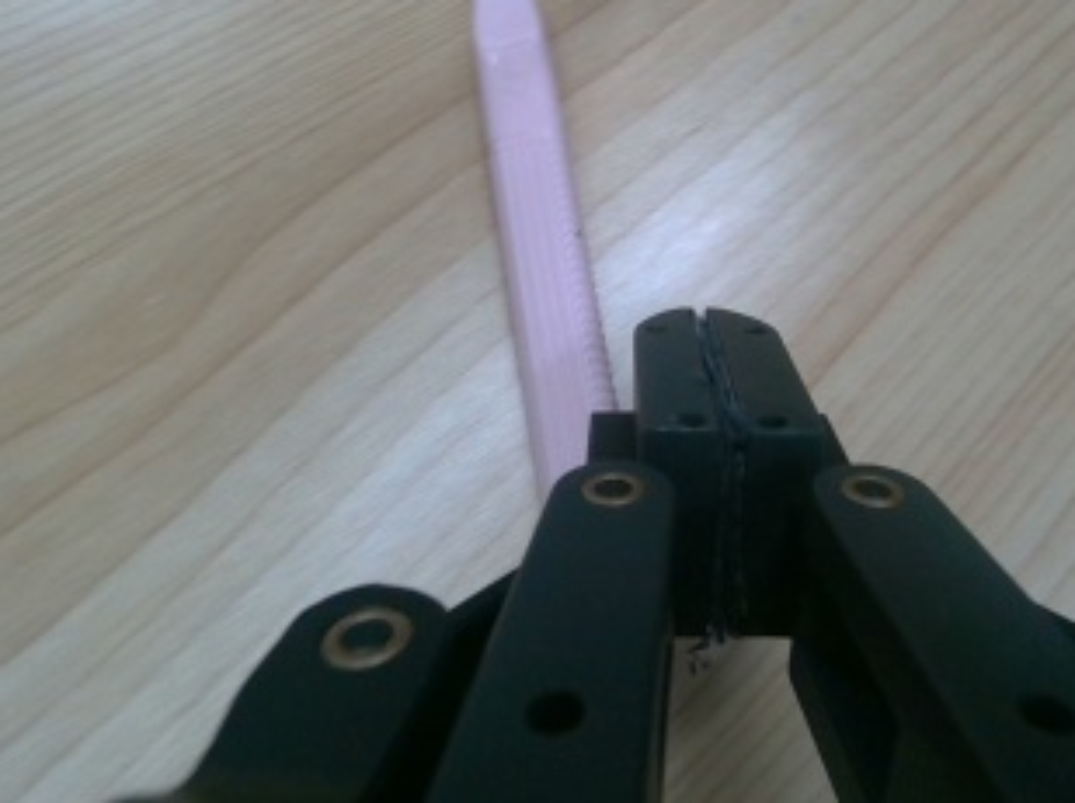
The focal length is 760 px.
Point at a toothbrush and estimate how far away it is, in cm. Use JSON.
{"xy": [537, 265], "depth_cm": 11.6}
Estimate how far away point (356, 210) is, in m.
0.12
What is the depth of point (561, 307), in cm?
10.9
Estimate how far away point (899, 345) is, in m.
0.12
